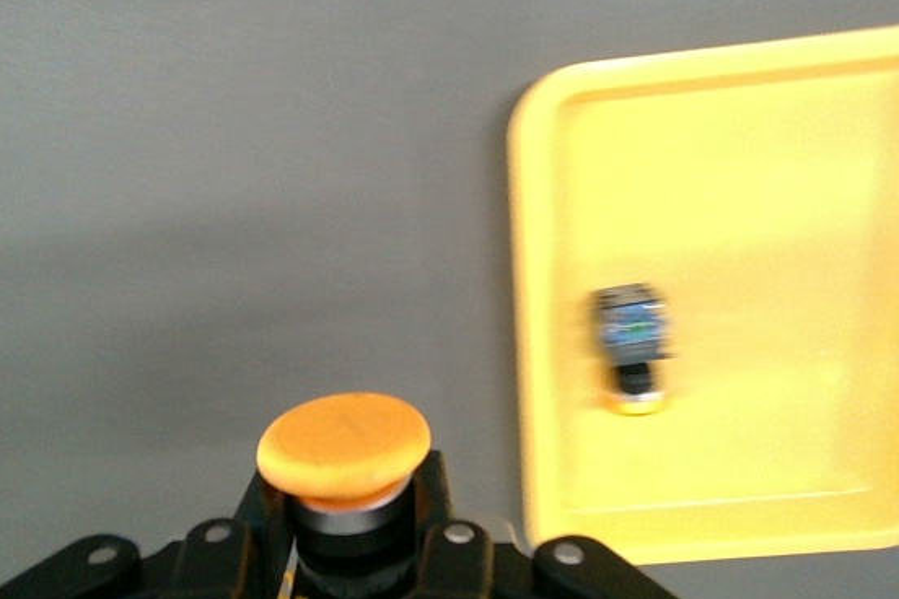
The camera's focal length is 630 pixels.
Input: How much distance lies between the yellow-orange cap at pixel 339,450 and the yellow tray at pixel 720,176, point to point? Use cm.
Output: 31.6 cm
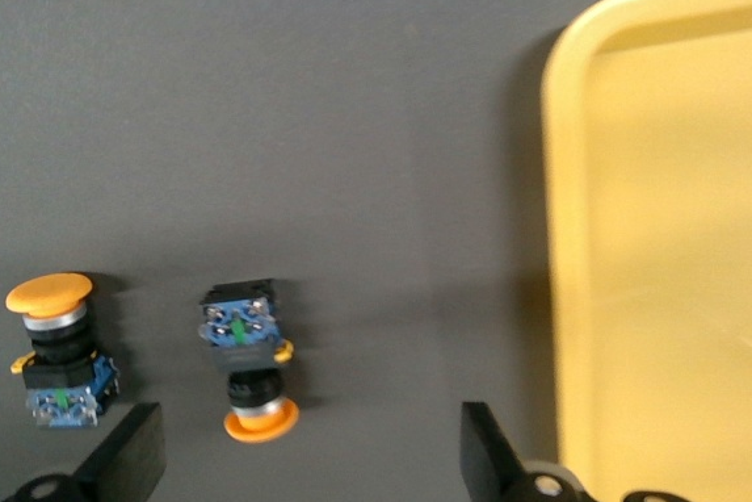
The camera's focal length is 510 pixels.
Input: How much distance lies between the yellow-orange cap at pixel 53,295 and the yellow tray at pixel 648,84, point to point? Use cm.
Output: 30.6 cm
